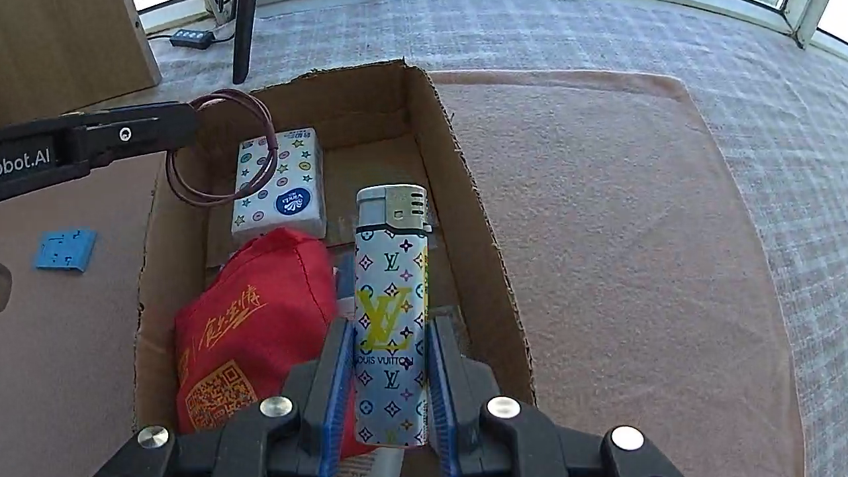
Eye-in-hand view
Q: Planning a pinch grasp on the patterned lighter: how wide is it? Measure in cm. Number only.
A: 2.0
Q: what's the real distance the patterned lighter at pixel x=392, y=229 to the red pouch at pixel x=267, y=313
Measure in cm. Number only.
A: 6.6
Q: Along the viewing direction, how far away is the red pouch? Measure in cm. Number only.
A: 15.4
